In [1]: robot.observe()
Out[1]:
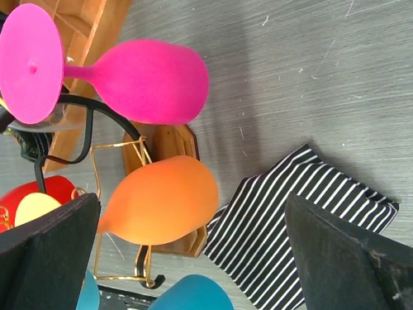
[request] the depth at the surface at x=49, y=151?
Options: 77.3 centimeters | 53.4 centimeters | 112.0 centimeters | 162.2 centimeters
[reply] 53.4 centimeters
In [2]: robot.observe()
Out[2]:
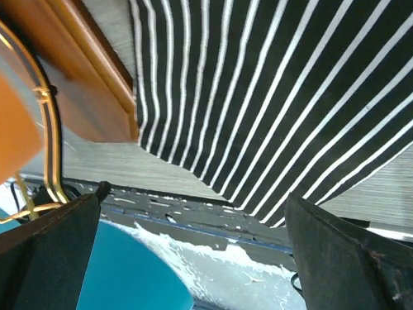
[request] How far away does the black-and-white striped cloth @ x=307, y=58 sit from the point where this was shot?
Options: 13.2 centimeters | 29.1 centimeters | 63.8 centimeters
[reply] 13.2 centimeters
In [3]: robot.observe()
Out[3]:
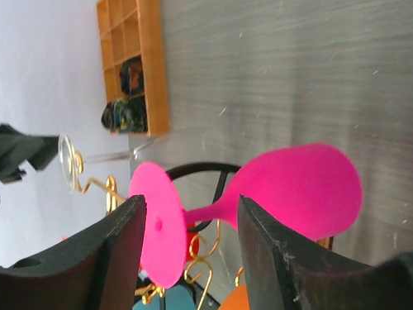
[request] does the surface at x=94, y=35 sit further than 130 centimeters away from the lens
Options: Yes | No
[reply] No
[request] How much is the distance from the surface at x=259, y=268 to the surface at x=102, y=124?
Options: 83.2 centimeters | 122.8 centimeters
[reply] 83.2 centimeters
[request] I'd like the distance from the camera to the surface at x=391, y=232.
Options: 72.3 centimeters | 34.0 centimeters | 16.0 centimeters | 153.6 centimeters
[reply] 34.0 centimeters
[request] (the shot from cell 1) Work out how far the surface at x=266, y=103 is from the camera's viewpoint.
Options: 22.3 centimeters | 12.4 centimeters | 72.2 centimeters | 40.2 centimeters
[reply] 40.2 centimeters
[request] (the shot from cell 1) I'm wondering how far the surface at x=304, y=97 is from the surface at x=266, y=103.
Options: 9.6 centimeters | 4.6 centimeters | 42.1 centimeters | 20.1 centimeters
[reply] 4.6 centimeters
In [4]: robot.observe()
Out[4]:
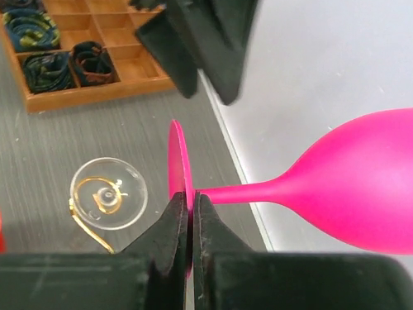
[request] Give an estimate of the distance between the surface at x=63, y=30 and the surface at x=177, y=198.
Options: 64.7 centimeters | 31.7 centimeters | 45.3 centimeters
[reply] 64.7 centimeters
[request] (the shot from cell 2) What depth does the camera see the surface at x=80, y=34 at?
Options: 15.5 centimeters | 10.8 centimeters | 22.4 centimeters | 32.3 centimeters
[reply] 22.4 centimeters
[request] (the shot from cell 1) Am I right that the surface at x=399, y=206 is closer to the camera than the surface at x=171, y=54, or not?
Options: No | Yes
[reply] No
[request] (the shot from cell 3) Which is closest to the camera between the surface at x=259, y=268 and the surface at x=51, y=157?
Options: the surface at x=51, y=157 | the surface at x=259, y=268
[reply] the surface at x=259, y=268
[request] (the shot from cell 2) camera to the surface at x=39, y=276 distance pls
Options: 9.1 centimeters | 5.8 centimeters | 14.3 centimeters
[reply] 9.1 centimeters
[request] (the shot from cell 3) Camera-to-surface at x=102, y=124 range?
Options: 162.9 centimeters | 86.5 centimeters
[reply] 86.5 centimeters
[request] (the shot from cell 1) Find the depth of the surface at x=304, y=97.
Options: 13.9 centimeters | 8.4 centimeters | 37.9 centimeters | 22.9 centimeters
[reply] 37.9 centimeters
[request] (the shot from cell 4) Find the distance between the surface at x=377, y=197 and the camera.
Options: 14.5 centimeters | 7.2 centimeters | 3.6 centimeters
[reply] 14.5 centimeters
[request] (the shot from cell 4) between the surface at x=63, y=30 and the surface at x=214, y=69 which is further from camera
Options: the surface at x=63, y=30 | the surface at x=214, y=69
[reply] the surface at x=63, y=30
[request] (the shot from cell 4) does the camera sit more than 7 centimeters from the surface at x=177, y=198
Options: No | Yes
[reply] Yes
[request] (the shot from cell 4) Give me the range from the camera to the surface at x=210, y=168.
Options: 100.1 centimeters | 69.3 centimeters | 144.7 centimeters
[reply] 69.3 centimeters
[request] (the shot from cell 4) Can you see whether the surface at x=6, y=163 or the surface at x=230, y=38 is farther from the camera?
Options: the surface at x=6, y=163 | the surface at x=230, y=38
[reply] the surface at x=6, y=163
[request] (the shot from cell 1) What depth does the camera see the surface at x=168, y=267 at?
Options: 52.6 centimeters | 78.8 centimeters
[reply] 52.6 centimeters
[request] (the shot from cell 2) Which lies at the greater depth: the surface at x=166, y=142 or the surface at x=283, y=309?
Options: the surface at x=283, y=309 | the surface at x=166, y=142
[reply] the surface at x=283, y=309
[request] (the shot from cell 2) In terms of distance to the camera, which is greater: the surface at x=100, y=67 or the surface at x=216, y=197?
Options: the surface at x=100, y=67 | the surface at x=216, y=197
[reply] the surface at x=216, y=197
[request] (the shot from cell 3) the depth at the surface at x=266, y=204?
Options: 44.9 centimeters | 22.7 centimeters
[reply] 22.7 centimeters
